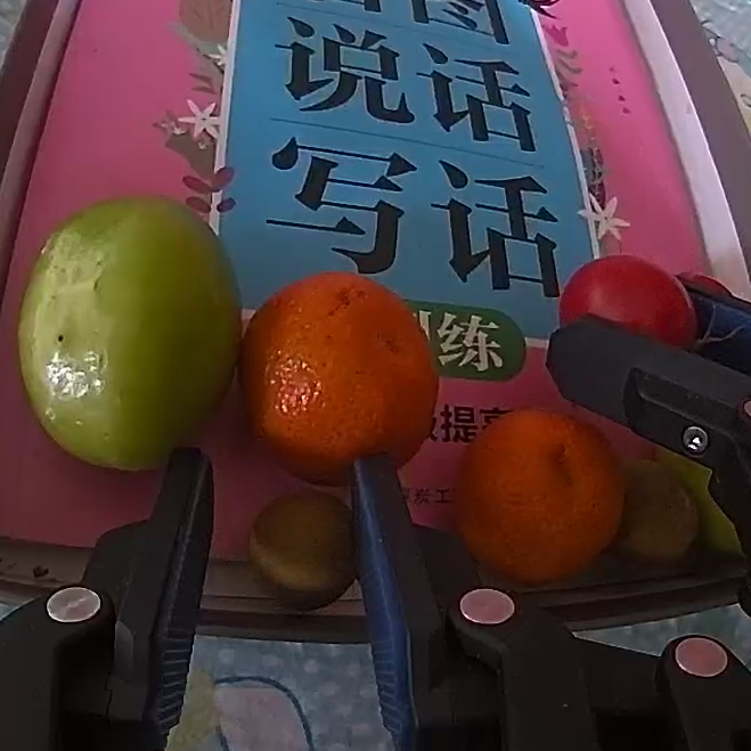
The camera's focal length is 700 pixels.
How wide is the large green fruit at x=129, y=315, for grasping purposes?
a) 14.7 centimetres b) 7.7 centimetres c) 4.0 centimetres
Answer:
c) 4.0 centimetres
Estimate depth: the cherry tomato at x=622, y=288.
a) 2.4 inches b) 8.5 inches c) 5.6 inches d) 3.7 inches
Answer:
c) 5.6 inches
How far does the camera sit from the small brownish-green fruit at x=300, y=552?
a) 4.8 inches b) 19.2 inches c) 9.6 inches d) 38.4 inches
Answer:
a) 4.8 inches
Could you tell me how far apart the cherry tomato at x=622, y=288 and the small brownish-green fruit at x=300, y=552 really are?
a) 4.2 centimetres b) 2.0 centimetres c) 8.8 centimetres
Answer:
c) 8.8 centimetres
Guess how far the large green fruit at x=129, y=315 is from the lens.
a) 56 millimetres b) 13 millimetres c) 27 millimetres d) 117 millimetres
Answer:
d) 117 millimetres
